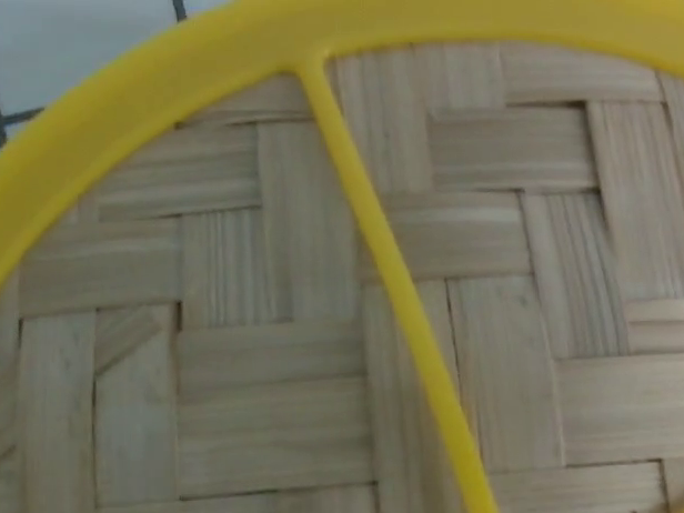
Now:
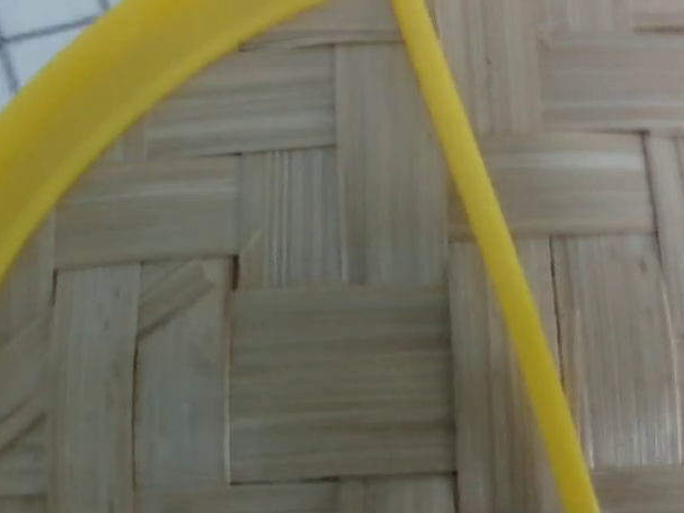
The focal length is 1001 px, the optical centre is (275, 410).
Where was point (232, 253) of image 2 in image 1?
moved
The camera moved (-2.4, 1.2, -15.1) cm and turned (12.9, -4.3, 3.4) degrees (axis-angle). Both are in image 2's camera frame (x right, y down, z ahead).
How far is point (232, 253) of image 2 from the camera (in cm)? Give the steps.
In image 1: it moved, so can't triangulate
Estimated depth ≈ 13.9 cm
